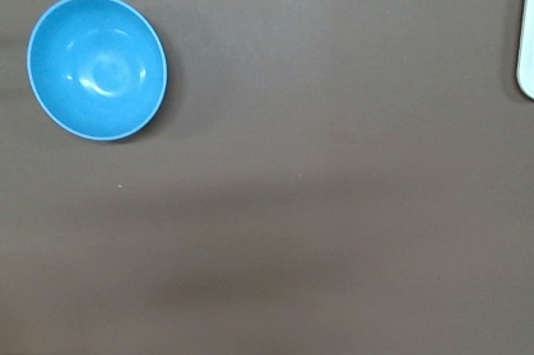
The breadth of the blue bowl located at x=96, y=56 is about thirteen centimetres.
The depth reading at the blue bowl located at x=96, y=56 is fifty centimetres.
